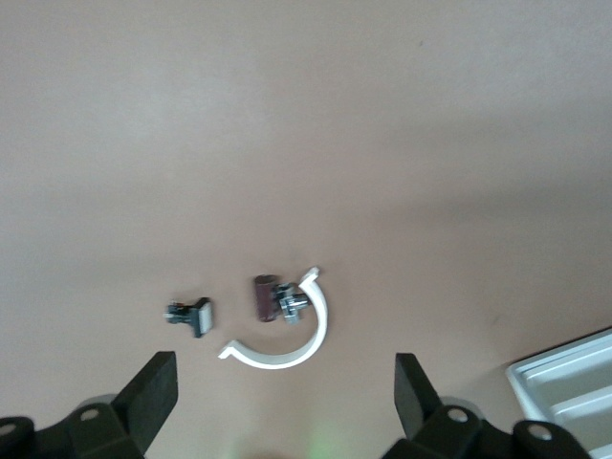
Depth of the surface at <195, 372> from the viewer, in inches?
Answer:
approximately 23.0 in
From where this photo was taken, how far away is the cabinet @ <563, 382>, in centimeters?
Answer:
approximately 50.9 cm
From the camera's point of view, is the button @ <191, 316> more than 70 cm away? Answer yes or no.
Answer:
no
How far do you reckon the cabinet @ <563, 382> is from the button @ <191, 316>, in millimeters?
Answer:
approximately 525 mm
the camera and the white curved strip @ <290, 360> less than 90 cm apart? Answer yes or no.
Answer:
yes
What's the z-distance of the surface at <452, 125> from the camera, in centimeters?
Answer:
approximately 44.9 cm
